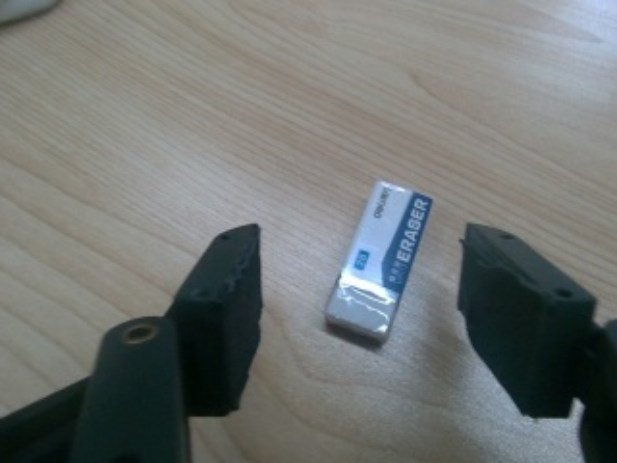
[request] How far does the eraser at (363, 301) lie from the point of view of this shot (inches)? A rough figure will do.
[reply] 4 in
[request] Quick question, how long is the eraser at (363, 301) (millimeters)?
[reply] 43 mm
